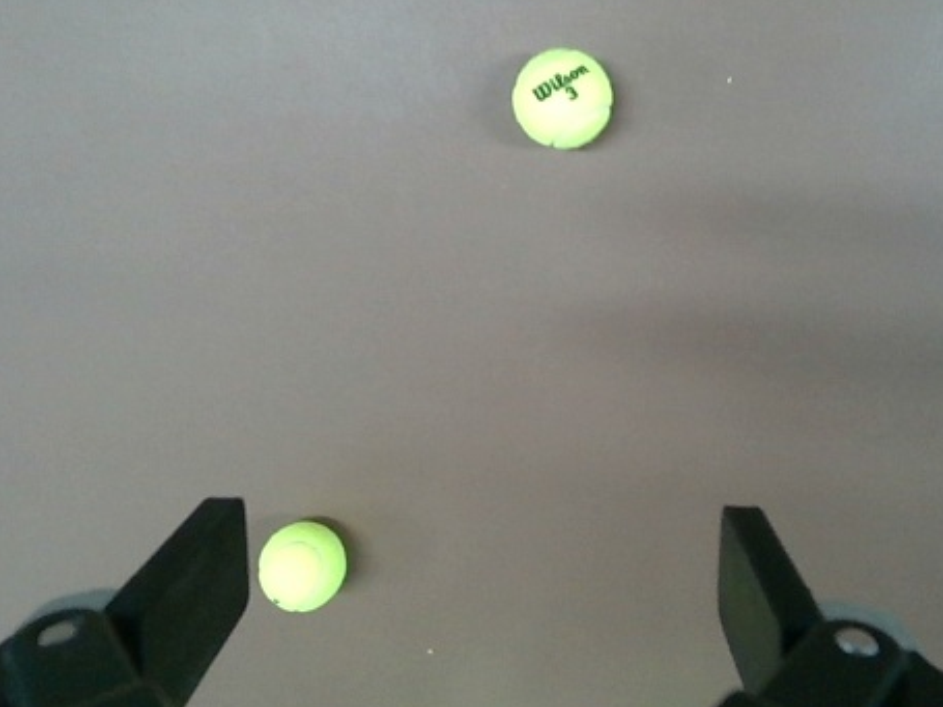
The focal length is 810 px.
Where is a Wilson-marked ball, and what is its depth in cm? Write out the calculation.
Location: (566, 98)
Endpoints: (510, 99), (614, 99)
Apparent size = 614 - 510 = 104 px
Actual size ≈ 7.0 cm
Distance = focal length * actual size / apparent size = 810 * 7.0 / 104 = 54.5 cm
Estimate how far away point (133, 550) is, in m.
0.679
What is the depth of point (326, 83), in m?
0.603
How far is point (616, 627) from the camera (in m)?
0.667
